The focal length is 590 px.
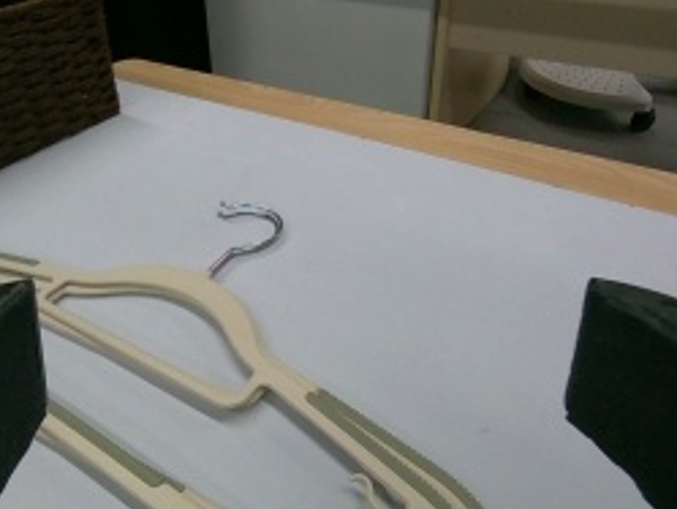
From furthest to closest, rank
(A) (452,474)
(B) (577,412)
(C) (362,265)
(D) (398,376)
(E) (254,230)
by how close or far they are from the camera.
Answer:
(E) (254,230), (C) (362,265), (D) (398,376), (A) (452,474), (B) (577,412)

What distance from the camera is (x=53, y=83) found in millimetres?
478

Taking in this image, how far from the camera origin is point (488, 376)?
0.30 meters

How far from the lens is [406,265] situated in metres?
0.37

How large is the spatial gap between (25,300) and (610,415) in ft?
0.29

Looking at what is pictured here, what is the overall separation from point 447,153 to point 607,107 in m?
1.48

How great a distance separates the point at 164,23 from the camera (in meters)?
1.50

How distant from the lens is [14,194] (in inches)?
17.09

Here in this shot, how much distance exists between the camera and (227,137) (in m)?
0.51

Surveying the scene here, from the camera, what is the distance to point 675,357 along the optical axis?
3.27 inches

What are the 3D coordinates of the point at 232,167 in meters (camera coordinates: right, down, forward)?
(-0.085, -0.069, 0.465)

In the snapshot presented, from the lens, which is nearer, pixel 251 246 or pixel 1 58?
pixel 251 246

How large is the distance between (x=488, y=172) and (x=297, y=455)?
275mm

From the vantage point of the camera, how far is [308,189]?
43.9cm

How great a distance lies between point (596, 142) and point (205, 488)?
1.75 metres

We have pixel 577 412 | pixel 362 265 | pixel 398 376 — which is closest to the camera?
pixel 577 412

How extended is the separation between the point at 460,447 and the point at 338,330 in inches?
3.49

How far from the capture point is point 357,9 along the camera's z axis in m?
1.54

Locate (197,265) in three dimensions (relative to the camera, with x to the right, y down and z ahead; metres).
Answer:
(-0.090, 0.007, 0.366)

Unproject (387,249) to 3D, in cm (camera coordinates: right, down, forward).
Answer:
(2.9, -0.3, 38.1)

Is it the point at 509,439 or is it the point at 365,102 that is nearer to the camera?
the point at 509,439

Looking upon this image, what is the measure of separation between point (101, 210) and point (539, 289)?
0.30 m

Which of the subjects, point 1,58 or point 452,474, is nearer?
point 452,474
